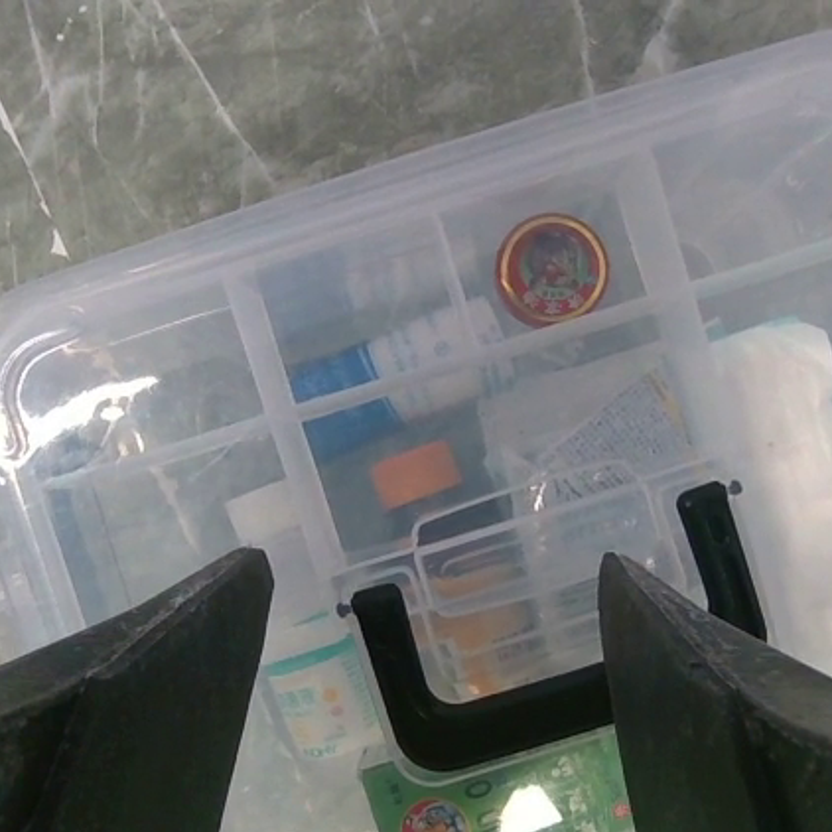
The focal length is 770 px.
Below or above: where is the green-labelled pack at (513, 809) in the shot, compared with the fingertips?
The green-labelled pack at (513, 809) appears below the fingertips in the shot.

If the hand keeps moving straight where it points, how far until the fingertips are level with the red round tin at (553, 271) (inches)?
That'd be 2.4 inches.

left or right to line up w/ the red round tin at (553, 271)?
My answer: right.

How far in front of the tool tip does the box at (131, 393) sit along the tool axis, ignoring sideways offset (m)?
Approximately 0.032 metres.

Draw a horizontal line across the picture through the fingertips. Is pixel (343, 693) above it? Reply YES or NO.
NO.

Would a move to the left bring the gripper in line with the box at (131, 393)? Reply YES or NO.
YES

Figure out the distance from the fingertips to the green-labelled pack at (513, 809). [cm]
Around 5.4 centimetres, I'd say.

